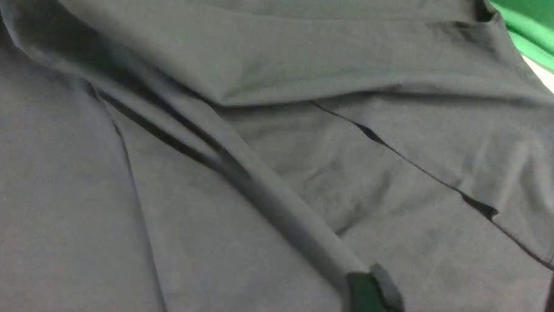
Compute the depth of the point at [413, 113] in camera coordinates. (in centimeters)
45.6 cm
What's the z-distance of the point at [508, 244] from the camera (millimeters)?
419 mm
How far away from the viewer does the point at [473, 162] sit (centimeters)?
44.5 cm
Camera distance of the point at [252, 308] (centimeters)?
37.0 cm
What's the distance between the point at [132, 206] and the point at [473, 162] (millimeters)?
264 mm
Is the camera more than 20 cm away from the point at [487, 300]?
yes
